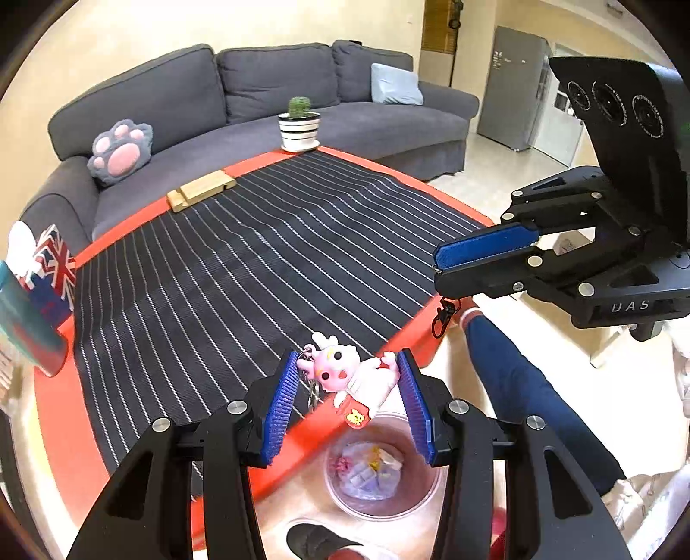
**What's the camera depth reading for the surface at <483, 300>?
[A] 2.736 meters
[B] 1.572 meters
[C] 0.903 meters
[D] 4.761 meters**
C

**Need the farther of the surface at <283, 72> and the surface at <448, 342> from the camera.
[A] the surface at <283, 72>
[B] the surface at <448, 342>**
A

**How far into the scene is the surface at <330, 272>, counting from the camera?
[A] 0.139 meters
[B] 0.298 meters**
B

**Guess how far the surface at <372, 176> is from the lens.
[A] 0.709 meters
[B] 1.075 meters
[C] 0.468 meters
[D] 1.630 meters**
C

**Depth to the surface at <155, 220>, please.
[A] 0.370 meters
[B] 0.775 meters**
A

